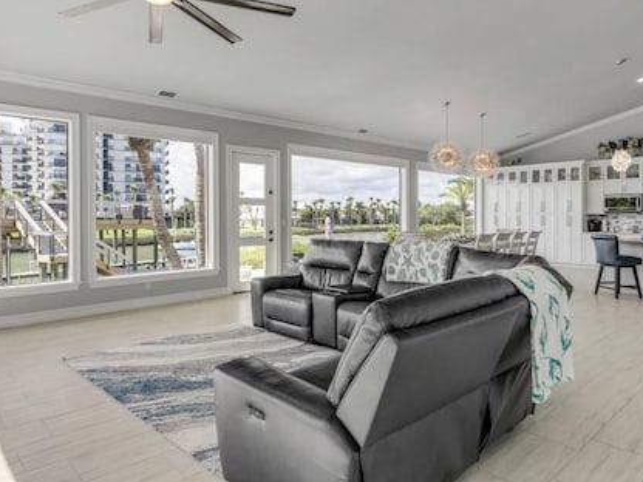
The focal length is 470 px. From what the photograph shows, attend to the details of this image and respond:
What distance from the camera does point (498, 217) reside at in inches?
404

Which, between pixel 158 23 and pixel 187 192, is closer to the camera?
pixel 158 23

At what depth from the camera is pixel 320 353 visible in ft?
13.4

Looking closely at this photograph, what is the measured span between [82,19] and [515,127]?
7.64 m

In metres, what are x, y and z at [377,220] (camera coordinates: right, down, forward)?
(1.06, -0.42, 9.12)

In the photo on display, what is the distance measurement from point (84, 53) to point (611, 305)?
6992 mm

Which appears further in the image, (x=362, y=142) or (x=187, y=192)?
(x=362, y=142)

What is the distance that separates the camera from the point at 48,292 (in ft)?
16.6

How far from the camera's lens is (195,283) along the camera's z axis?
633cm

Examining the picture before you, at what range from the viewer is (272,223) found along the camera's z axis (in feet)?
23.6

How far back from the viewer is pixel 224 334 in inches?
181

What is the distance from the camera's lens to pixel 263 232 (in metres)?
7.13

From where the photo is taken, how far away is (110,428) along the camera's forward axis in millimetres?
2676

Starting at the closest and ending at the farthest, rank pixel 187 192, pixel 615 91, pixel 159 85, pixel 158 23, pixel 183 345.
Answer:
pixel 158 23
pixel 183 345
pixel 159 85
pixel 187 192
pixel 615 91

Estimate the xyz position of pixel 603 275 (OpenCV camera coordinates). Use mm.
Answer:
(4724, 566, 8279)

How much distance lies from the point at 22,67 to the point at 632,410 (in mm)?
5883

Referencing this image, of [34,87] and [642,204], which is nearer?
[34,87]

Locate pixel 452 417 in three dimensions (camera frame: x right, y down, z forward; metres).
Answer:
(0.55, 0.75, 2.09)

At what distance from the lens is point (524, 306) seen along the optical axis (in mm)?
2260

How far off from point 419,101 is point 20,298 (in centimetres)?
590

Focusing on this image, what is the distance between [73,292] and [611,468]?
512 centimetres

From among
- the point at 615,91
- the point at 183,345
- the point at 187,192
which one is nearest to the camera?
the point at 183,345

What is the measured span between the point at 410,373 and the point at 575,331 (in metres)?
4.15
